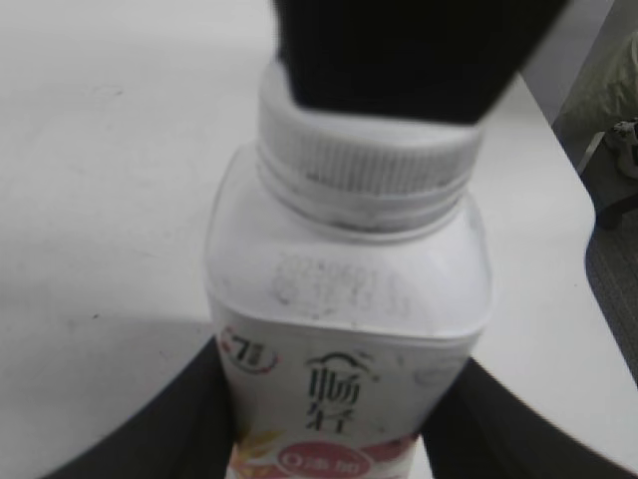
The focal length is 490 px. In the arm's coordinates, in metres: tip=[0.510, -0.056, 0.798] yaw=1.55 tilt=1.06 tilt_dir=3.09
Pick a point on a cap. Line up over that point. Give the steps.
Cap: pixel (369, 150)
Going straight down, the gripper lands at: (330, 368)
Gap right in the picture ≈ 0.001 m
Gap up in the picture ≈ 0.003 m
Picture right, in the arm's axes = (cos(yaw), sin(yaw)) = (cos(1.55), sin(1.55)) = (0.021, 1.000)
Picture up, in the arm's axes = (-sin(yaw), cos(yaw)) = (-1.000, 0.021)
Move = gap right * picture right + gap up * picture up = 0.001 * (0.021, 1.000) + 0.003 * (-1.000, 0.021) = (-0.003, 0.001) m
Target = tip + move = (0.510, -0.056) + (-0.003, 0.001) = (0.507, -0.055) m
Length of the move = sqrt((-0.003)^2 + 0.001^2) = 0.003 m
Lined up before the move (within 0.02 m)? 0.003 < 0.02, so yes
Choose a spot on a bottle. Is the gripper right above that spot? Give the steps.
Bottle: pixel (349, 300)
Going straight down, the gripper lands at: (330, 368)
Gap right in the picture ≈ 0.000 m
Gap up in the picture ≈ -0.009 m (measured in the arm's xy plane; from this camera angle, the point appears above the landing spot)
Picture right, in the arm's axes = (cos(yaw), sin(yaw)) = (cos(1.55), sin(1.55)) = (0.021, 1.000)
Picture up, in the arm's axes = (-sin(yaw), cos(yaw)) = (-1.000, 0.021)
Move = gap right * picture right + gap up * picture up = 0.000 * (0.021, 1.000) + (-0.009) * (-1.000, 0.021) = (0.009, 0.000) m
Target = tip + move = (0.510, -0.056) + (0.009, 0.000) = (0.519, -0.056) m
Length of the move = sqrt(0.009^2 + 0.000^2) = 0.009 m
Lined up (within 0.02 m)? 0.009 < 0.02, so yes
